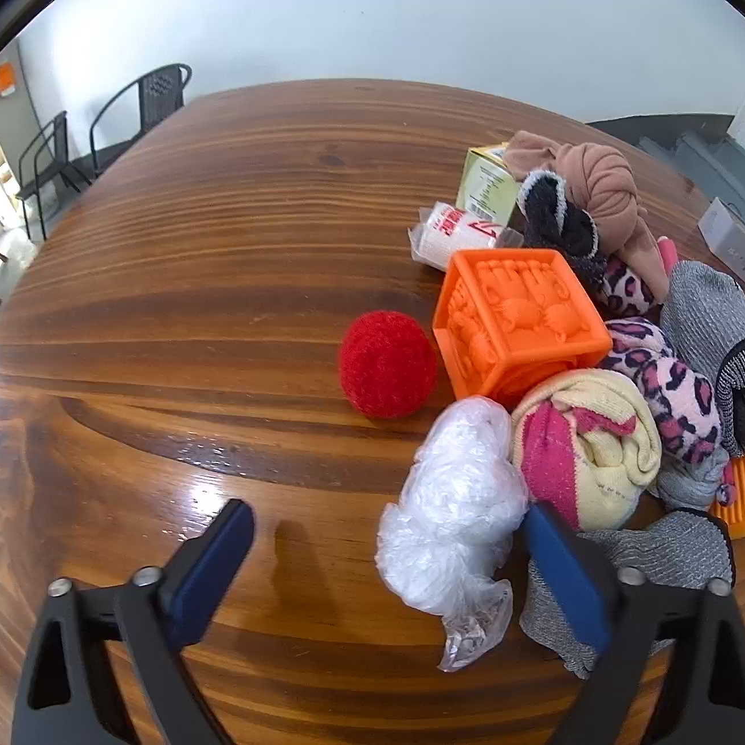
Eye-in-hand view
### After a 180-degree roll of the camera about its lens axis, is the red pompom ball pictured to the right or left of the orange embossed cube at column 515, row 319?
right

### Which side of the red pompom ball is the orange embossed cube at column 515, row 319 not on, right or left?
left

